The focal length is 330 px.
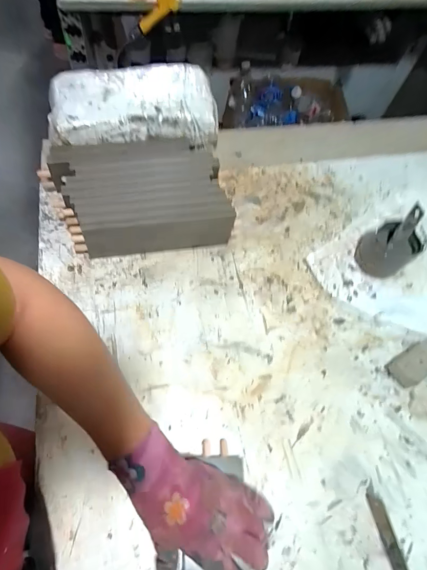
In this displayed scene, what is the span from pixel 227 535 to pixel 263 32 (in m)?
1.641

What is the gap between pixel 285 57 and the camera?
4.784ft

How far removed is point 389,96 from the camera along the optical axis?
1.538 m

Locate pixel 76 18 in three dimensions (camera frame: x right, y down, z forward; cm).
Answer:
(-39.4, -72.7, 98.9)

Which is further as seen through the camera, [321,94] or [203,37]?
[321,94]

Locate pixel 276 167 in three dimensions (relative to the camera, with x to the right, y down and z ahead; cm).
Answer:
(10.1, -19.1, 60.9)

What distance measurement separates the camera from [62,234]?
48.8cm

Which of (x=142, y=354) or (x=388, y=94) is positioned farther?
(x=388, y=94)

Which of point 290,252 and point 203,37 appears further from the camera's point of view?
point 203,37

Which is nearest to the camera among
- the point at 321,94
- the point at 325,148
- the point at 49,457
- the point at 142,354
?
the point at 49,457

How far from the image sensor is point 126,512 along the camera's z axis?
0.312 meters

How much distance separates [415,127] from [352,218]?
0.929 feet

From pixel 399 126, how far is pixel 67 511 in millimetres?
820

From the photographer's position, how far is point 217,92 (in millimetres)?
1441

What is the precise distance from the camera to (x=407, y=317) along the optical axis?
0.481 meters

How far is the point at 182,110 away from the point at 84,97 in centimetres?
14.1

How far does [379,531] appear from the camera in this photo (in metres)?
0.343

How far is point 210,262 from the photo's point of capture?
0.494 metres

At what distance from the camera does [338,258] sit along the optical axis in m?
0.519

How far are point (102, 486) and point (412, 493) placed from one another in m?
0.352

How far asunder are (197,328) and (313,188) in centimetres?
32.3

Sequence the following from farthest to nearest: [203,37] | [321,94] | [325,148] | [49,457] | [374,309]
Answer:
1. [321,94]
2. [203,37]
3. [325,148]
4. [374,309]
5. [49,457]

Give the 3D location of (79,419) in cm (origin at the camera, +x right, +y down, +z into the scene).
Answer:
(-12.1, 12.2, 26.6)
